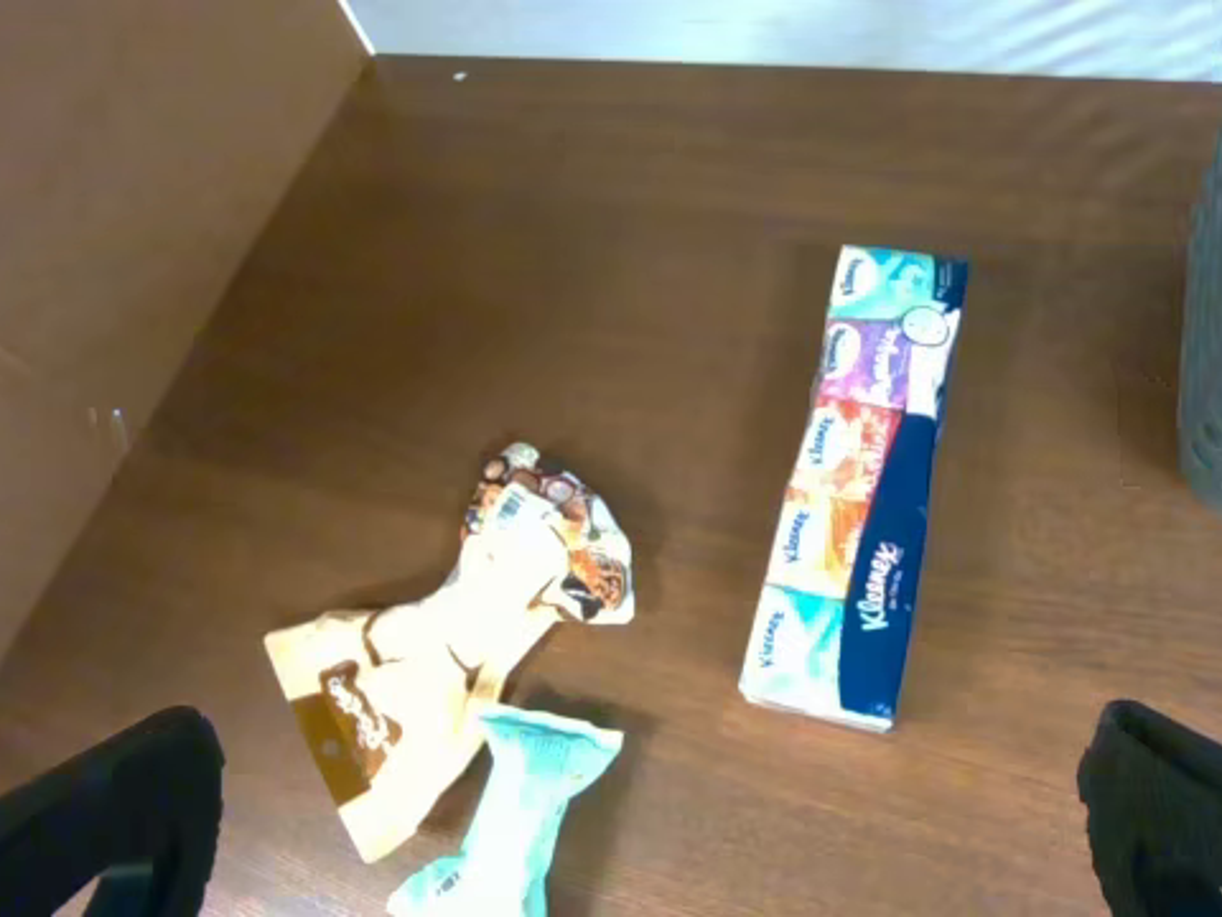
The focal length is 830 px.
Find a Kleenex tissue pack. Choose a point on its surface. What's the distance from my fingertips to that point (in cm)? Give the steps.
Where the fingertips would meet: pixel (676, 753), depth ~ 9.5 cm
Kleenex tissue pack: pixel (826, 658), depth ~ 39.3 cm
Ahead = object depth - fingertip depth = 39.3 - 9.5 = 29.8 cm
Right of the fingertips ~ 6.8 cm
Down from the fingertips ~ 6.0 cm
Distance = sqrt(ahead**2 + right**2 + down**2) = sqrt(29.8**2 + 6.8**2 + 6.0**2) = 31.1 cm
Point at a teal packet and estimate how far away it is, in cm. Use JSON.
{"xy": [556, 752], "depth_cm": 43.0}
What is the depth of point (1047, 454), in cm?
47.1
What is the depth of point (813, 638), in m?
0.40
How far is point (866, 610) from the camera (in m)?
0.40
